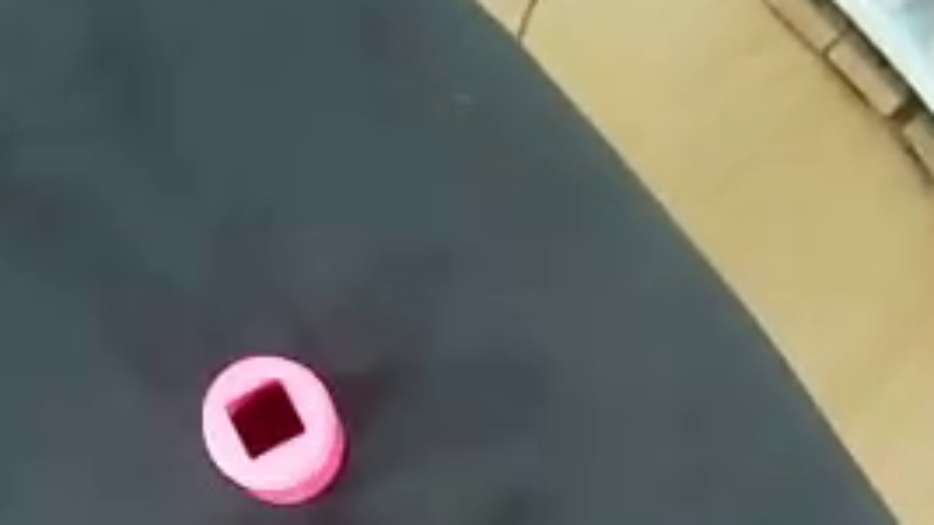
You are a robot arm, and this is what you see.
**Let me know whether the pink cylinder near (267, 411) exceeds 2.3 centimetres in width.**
Yes

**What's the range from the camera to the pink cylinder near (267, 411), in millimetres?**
The depth is 200 millimetres.

